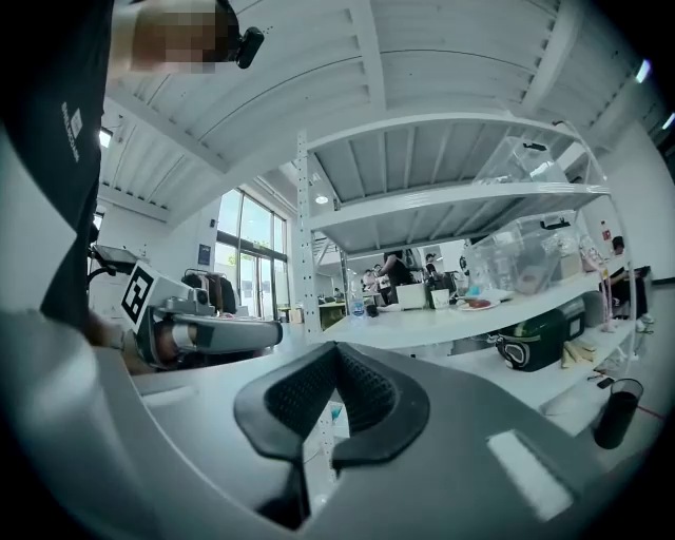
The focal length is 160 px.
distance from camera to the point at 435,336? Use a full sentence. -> Relative to the camera, the point at 435,336 sits at a depth of 39.2 cm.
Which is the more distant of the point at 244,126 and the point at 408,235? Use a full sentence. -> Of the point at 244,126 and the point at 408,235, the more distant from the viewpoint is the point at 244,126.
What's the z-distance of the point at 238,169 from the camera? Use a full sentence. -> The distance between the lens and the point at 238,169 is 177.1 cm.
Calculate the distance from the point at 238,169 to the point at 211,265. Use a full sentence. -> The distance from the point at 238,169 to the point at 211,265 is 273.0 cm.
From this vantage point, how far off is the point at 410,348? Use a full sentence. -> From the viewpoint of this photo, the point at 410,348 is 44.0 cm away.
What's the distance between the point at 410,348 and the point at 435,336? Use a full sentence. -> The 3D distance between the point at 410,348 and the point at 435,336 comes to 8.8 cm.
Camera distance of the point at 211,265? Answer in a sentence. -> The distance between the camera and the point at 211,265 comes out to 338.5 cm.
